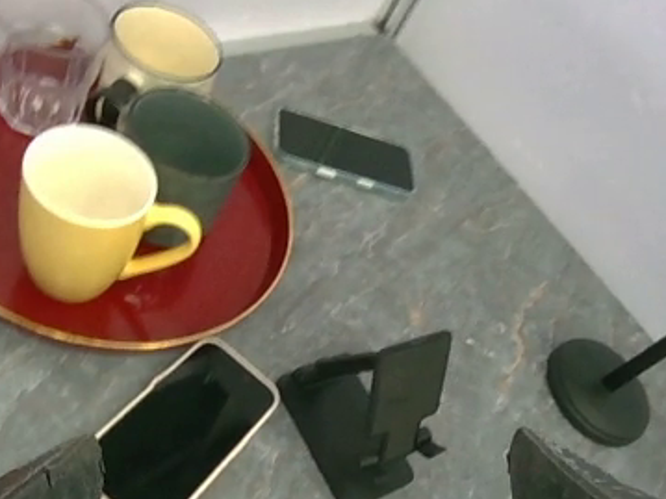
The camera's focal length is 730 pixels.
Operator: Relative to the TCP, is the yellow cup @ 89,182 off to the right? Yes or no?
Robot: No.
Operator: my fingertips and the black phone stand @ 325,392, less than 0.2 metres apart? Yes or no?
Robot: No.
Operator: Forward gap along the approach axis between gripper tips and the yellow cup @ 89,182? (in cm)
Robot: Roughly 30.3 centimetres.
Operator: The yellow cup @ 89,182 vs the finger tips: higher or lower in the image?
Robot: Higher.
